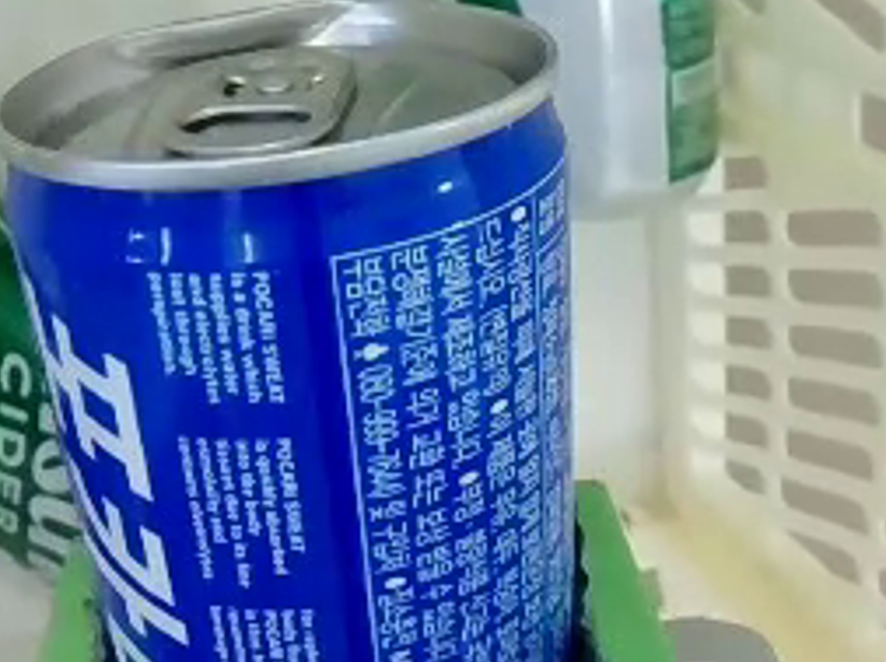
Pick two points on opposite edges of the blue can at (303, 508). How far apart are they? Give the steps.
Real size ≈ 4.5 cm
Edge pixels: (90, 532), (573, 478)
Apparent size = √((573 − 90)² + (532 − 478)²) = 486 px
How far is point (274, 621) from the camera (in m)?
0.107
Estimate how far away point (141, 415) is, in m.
0.105
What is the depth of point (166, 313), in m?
0.100
